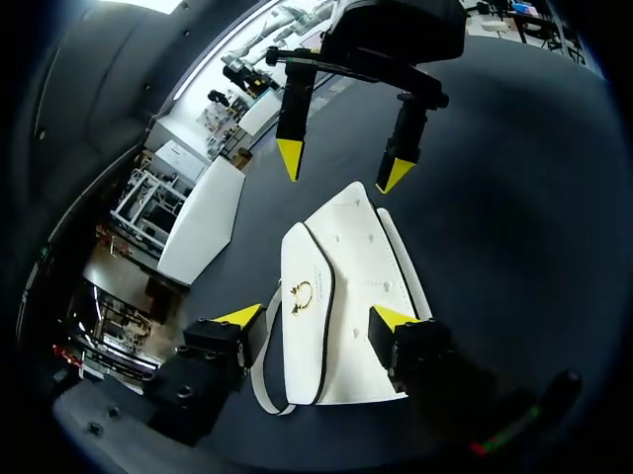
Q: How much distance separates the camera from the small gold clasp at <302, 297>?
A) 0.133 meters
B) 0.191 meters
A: B)
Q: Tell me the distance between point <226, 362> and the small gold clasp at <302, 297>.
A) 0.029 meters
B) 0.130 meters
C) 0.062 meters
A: B)
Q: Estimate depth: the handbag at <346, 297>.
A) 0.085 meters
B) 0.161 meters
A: B)
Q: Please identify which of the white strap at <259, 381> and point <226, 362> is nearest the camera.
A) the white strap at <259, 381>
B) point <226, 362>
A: B)
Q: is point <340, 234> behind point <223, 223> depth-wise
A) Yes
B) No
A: B)
